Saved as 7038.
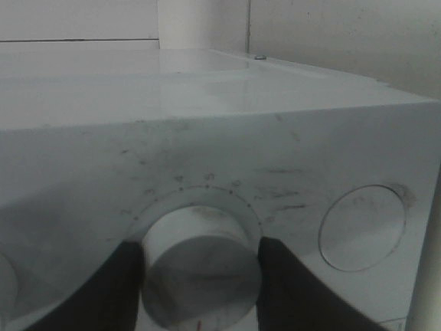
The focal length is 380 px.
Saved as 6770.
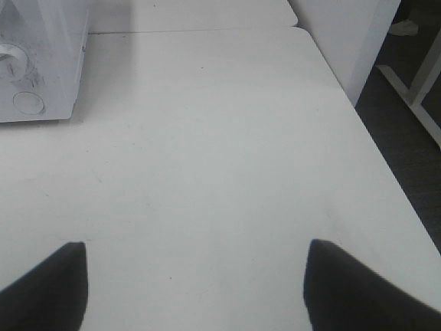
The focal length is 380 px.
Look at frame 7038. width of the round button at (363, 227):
1.4 inches
